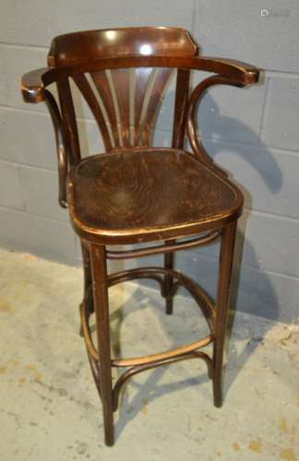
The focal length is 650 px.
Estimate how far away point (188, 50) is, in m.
1.531
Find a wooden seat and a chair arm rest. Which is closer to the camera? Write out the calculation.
Wooden seat: at (139, 179), depth ≈ 148.0 cm
Chair arm rest: at (43, 95), depth ≈ 133.0 cm
Depths: 133.0 < 148.0
Closer to the camera: chair arm rest
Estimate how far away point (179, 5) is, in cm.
159.6
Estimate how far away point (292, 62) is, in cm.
156.3
